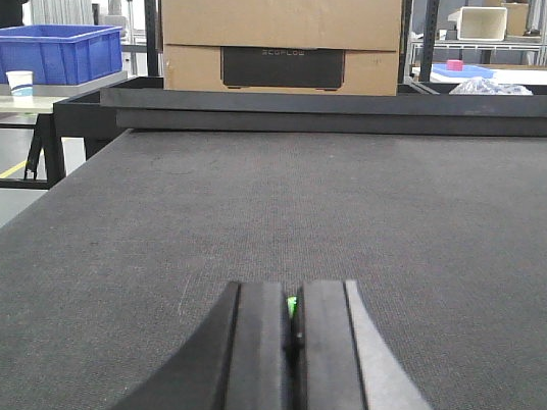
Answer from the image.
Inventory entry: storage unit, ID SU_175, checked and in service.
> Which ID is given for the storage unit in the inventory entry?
The storage unit's ID is SU_175.
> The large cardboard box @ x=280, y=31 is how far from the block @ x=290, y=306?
87.0 cm or so.
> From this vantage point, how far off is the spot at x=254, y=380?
Approximately 8.0 cm.
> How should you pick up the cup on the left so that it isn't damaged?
Grip it gently around the sides and keep it upright, so it isn't crushed and nothing inside spills.
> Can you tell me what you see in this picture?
Dark gripper fingers reach over a wide, dark grey surface with a bit of green between them, and behind it are a big brown carton, a blue plastic container, a cup and some other items on tables and shelves.
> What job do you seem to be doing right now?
It isn't clear, but the gripper is pointing across a dark, mostly empty surface with a small bit of green showing between its fingers, so I may be picking something up or getting ready to.
